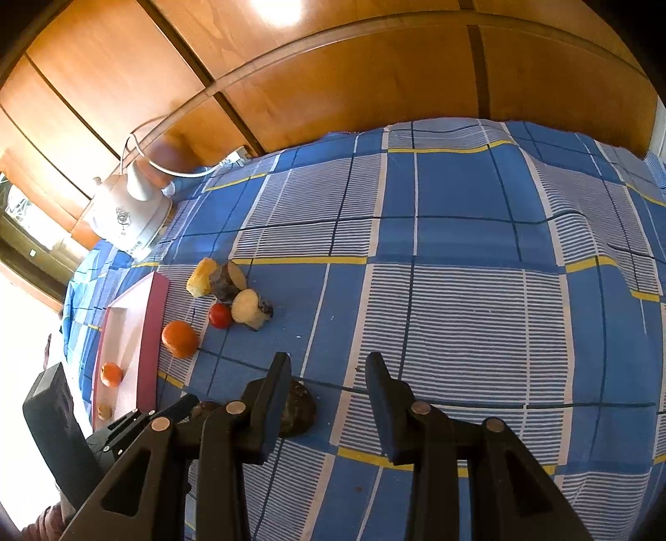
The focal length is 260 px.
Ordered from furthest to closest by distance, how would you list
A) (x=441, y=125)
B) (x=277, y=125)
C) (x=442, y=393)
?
(x=277, y=125) → (x=441, y=125) → (x=442, y=393)

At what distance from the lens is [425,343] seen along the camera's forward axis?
17.2 centimetres

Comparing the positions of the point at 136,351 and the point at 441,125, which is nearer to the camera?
the point at 441,125

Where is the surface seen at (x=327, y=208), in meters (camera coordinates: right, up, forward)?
(0.000, 0.090, 0.269)

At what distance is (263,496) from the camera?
0.154m

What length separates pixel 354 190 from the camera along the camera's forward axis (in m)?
0.267

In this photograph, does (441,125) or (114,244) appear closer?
(441,125)

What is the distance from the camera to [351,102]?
0.301 m

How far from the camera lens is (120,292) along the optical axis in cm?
40.4

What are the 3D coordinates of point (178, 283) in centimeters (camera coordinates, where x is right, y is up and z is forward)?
(-21.0, 1.0, 31.7)

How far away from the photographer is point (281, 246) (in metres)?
0.270

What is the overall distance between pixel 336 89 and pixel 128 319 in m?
0.496

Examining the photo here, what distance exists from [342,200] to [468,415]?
23.5 centimetres

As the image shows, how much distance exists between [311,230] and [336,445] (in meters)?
0.203

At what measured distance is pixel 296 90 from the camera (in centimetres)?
29.3

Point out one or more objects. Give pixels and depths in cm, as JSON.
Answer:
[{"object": "blue checked cloth", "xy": [458, 291], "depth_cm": 17.8}]

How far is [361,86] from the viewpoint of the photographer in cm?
27.1

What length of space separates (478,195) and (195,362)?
1.109ft
